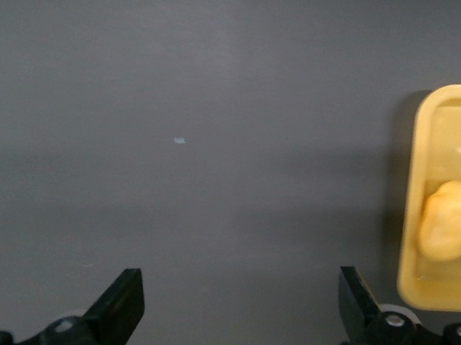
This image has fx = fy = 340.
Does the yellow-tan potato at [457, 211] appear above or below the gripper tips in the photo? Above.
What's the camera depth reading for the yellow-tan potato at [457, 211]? Approx. 34 cm.
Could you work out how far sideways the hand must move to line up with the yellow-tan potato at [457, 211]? 21 cm right.
